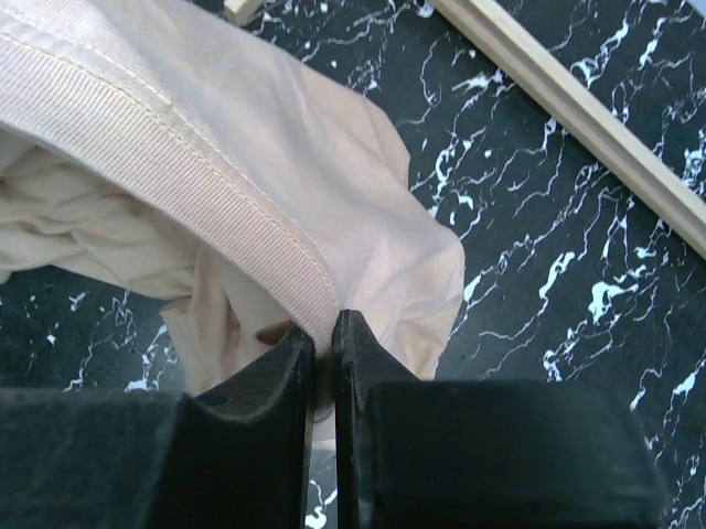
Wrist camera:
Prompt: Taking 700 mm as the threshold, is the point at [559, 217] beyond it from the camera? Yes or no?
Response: no

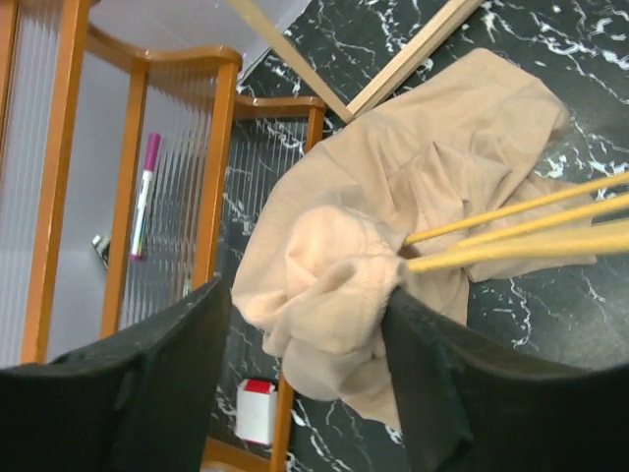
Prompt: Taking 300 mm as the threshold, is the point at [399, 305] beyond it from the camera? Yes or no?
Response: no

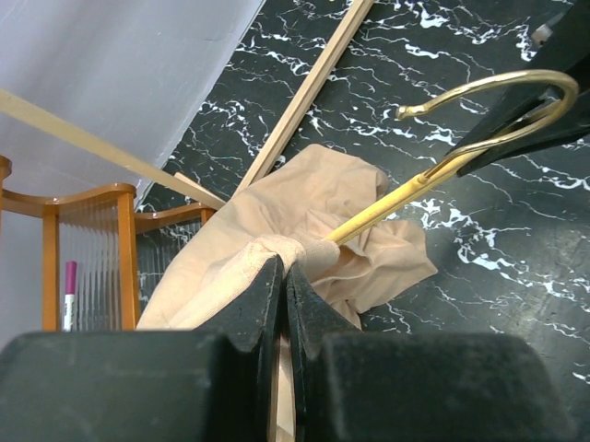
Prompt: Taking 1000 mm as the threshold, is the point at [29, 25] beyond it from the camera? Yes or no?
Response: no

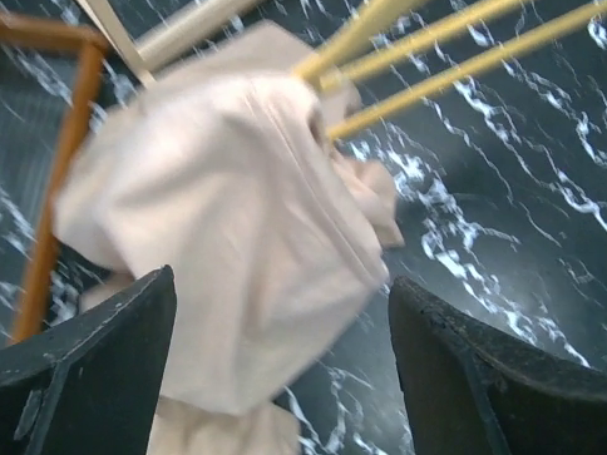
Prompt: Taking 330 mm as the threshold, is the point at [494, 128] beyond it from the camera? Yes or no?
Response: yes

